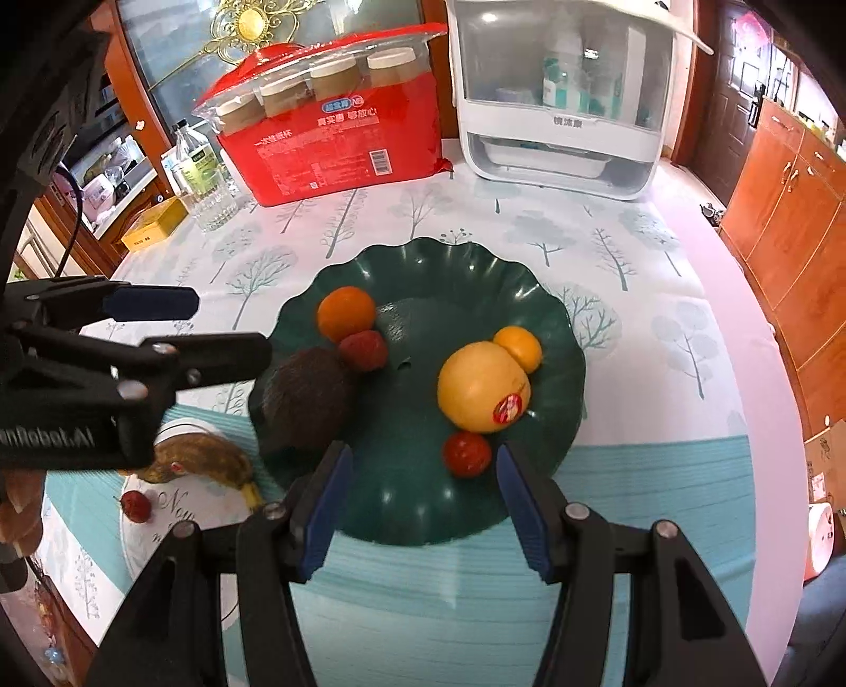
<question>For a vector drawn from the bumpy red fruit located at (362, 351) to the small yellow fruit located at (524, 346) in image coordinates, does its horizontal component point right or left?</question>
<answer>right</answer>
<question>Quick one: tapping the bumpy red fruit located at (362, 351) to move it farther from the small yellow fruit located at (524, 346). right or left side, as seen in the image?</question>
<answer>right</answer>
